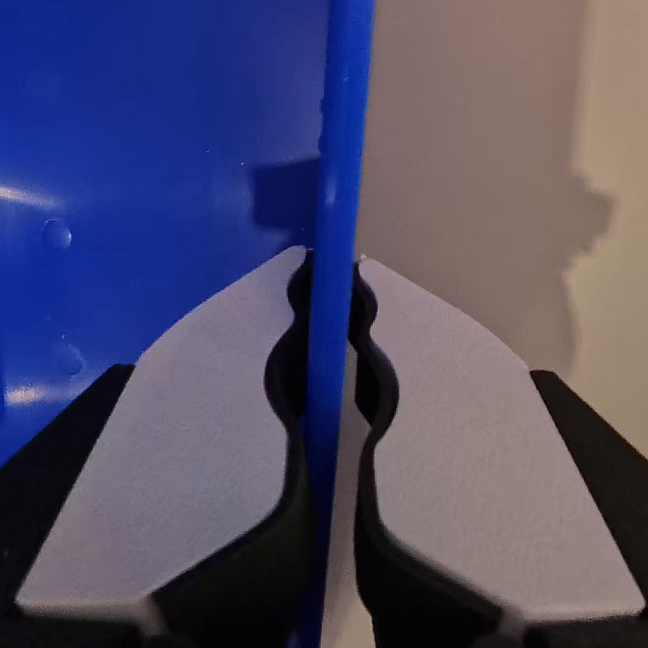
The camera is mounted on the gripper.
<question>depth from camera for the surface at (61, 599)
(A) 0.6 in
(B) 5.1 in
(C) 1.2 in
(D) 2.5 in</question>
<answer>(D)</answer>
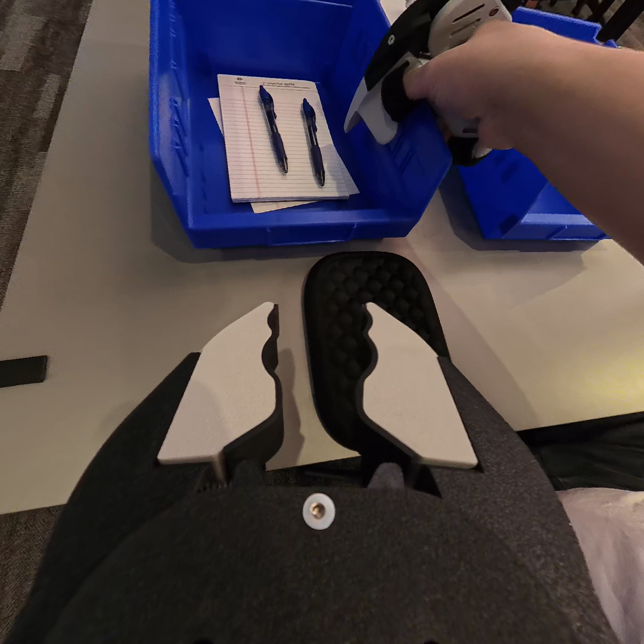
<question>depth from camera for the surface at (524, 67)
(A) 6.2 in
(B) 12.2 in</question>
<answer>(A)</answer>
